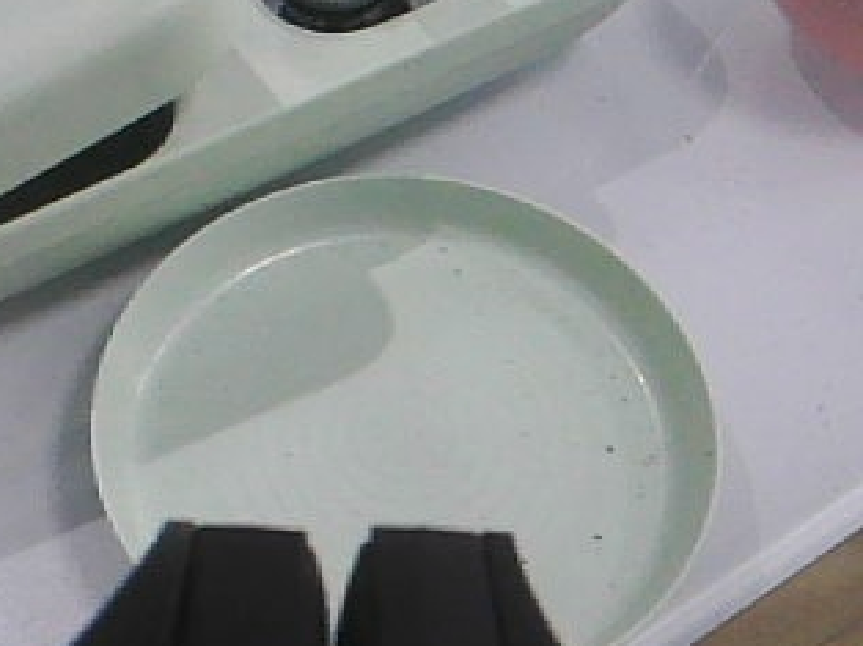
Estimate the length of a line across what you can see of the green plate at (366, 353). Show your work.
Real span ≈ 18.7 cm
Opposite edges: (115, 326), (717, 469)
Span in the image = sqrt((717 - 115)^2 + (469 - 326)^2) = 619 px
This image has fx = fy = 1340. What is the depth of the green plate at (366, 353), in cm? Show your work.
Depth = focal length * real span / span in the image = 1340 * 18.7 / 619 = 40.5 cm
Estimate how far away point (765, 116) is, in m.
0.509
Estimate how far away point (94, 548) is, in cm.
39.4
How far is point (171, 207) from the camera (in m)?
0.423
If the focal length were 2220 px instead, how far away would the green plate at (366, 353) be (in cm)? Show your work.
Depth = focal length * real span / span in the image = 2220 * 18.7 / 619 = 67.1 cm
